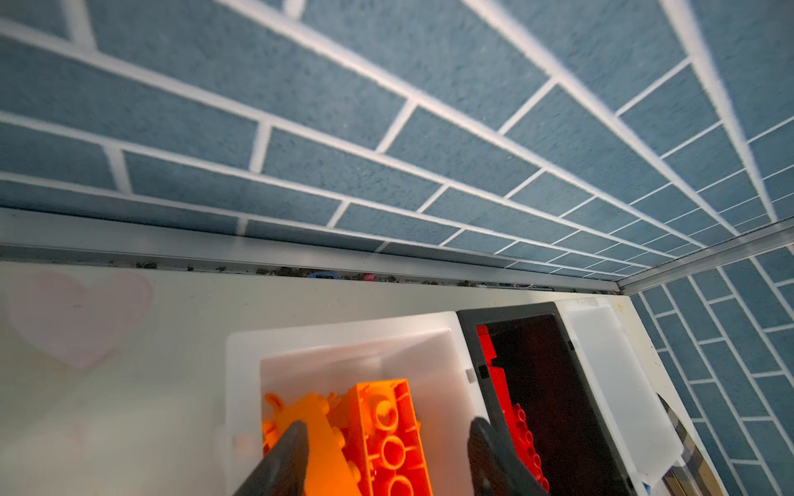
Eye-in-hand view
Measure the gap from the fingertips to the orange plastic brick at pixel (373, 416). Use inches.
2.1

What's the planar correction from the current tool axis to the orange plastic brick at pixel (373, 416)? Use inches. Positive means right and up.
-0.3, -1.6

